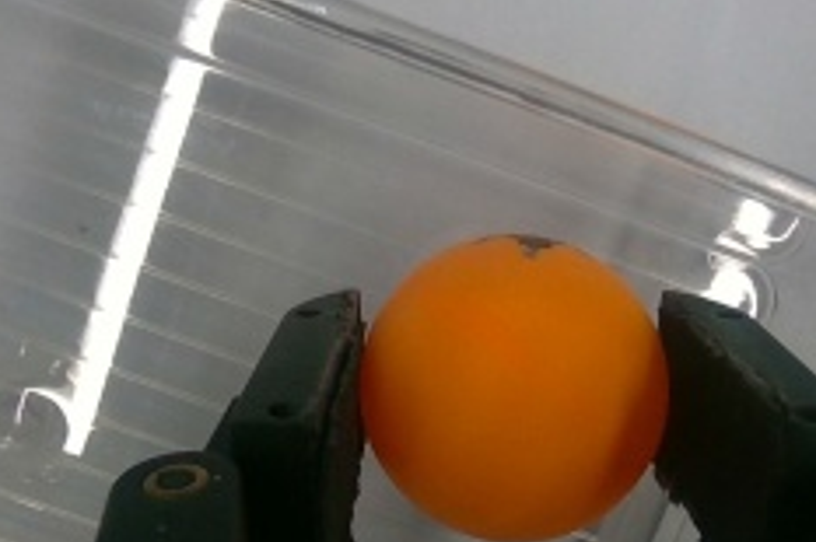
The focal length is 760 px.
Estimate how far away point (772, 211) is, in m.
0.148
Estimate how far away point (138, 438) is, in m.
0.155
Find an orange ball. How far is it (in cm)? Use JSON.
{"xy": [513, 365], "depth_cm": 7.6}
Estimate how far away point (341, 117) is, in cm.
14.5
